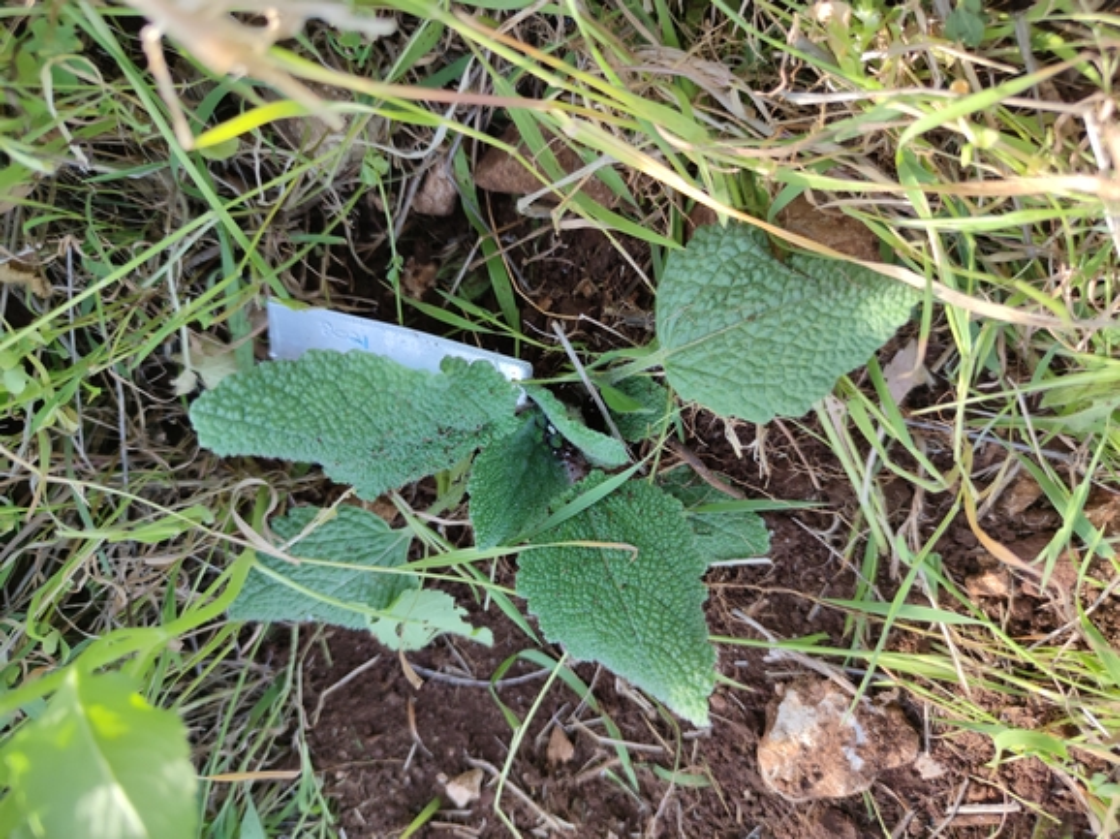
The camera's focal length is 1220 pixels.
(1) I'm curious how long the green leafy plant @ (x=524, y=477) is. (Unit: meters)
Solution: 0.230 m
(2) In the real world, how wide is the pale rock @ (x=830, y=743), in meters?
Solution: 0.055 m
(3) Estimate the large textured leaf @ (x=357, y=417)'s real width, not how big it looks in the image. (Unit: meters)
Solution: 0.045 m
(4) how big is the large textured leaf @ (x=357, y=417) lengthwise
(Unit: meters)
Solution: 0.105 m
